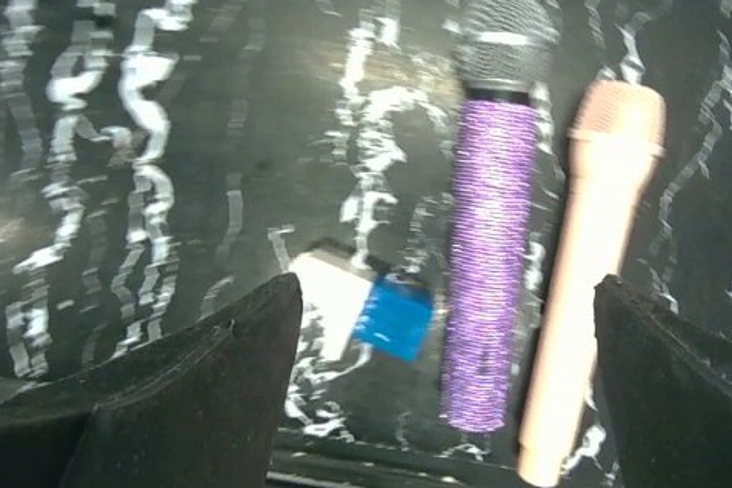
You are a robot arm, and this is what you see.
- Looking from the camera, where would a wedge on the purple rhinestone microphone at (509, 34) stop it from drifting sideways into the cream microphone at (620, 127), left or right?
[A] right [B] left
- A
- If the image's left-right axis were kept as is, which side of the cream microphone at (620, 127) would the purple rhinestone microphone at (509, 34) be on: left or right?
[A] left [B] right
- A
